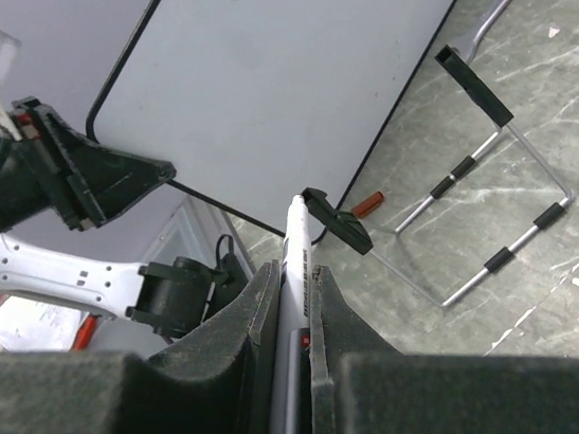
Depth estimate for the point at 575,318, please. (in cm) 35
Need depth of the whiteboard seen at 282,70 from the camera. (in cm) 46
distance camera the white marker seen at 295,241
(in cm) 15
